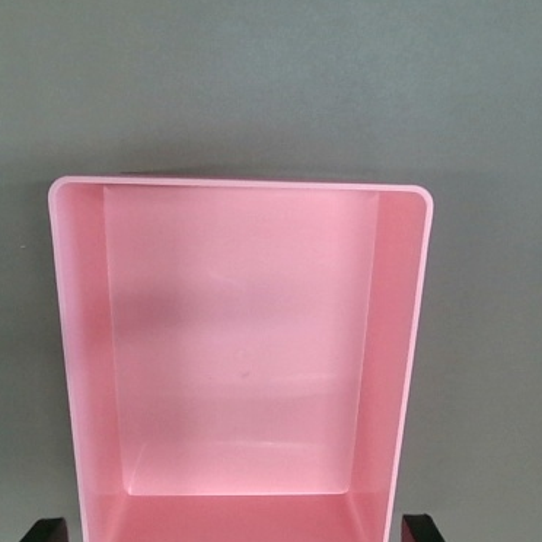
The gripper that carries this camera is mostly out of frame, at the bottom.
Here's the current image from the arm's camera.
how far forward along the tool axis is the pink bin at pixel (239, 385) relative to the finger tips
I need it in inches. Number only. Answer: 13.4
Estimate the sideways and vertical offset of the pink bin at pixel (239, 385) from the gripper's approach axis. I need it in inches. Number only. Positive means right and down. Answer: (-0.6, 1.5)
